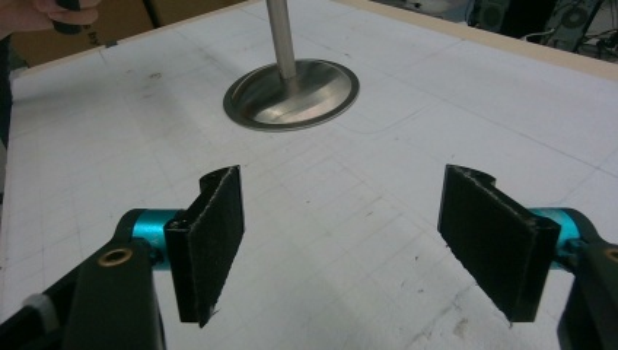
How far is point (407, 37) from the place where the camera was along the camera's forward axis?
0.417 metres

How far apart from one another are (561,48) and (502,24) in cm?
32.2

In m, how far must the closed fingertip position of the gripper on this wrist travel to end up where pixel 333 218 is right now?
0.106

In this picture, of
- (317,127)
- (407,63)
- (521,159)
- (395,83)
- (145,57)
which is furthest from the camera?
(145,57)

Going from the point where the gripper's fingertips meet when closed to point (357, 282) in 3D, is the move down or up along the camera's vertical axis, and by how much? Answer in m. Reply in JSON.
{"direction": "down", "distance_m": 0.055}

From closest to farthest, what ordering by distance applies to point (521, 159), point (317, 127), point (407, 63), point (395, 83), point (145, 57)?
point (521, 159)
point (317, 127)
point (395, 83)
point (407, 63)
point (145, 57)

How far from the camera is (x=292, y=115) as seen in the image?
30.6 cm

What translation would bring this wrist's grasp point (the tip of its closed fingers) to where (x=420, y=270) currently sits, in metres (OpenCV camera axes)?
(0.055, 0.049, 0.069)

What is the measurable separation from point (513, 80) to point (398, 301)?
0.265 meters

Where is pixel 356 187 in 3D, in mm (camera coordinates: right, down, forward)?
(35, 9, 234)

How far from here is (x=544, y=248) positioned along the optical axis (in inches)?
2.68

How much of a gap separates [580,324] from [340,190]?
0.571 ft

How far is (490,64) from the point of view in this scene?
34.0 cm

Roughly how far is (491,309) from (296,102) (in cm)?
23.8

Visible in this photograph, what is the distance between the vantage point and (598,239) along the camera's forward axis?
71 millimetres

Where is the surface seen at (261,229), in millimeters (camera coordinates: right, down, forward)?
(-32, 37, 216)

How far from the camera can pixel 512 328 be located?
154 mm

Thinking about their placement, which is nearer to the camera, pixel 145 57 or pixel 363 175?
pixel 363 175

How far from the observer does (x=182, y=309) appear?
73 millimetres

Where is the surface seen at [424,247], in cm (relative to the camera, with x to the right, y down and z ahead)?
(7.1, 4.4, 19.2)

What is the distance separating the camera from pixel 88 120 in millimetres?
355

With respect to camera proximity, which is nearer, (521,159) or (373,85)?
(521,159)

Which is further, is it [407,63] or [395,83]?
[407,63]

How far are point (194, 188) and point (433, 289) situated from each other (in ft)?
0.610

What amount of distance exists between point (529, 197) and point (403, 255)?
0.099 m

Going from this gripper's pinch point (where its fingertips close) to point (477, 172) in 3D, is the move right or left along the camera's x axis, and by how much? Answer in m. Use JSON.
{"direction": "right", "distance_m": 0.041}

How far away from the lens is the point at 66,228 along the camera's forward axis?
0.781 ft
